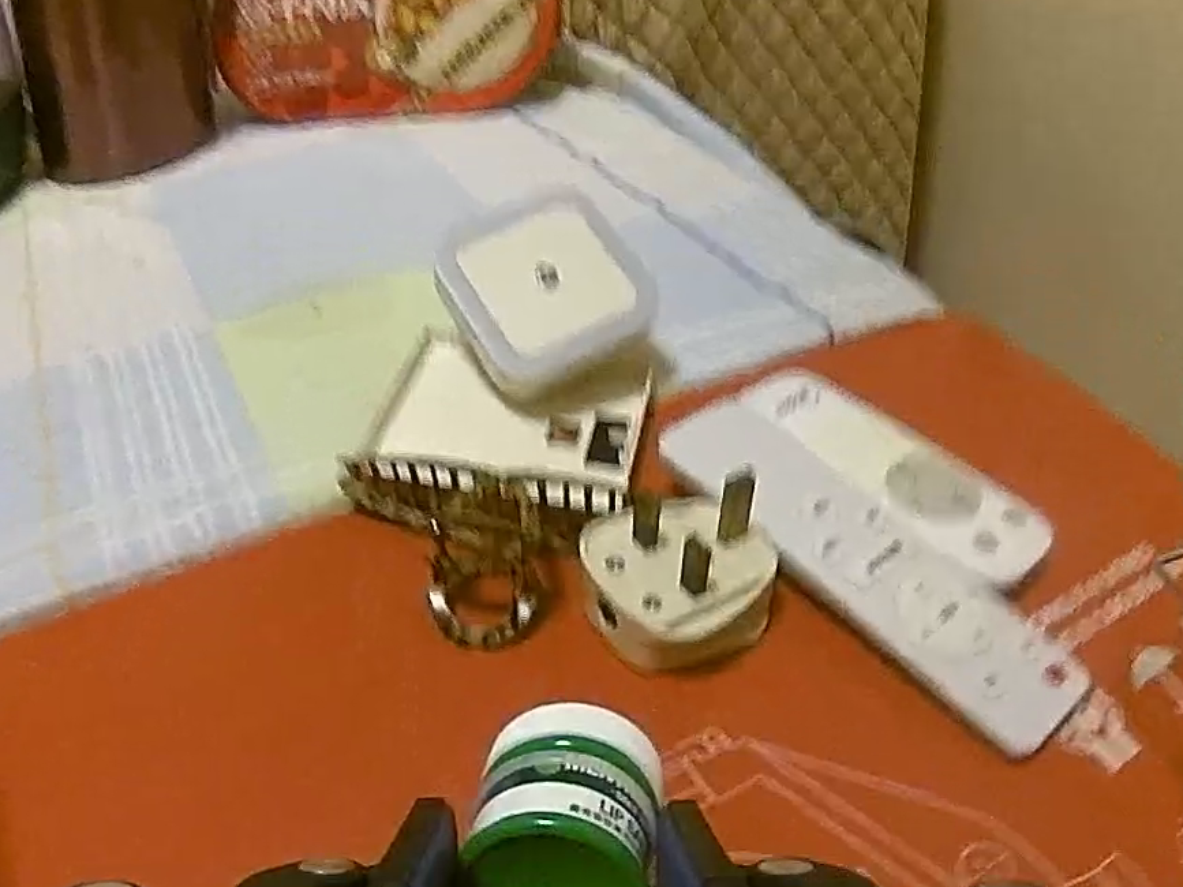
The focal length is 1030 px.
Operator: I'm curious how wide the white plug is.
Robot: Probably around 53 millimetres.
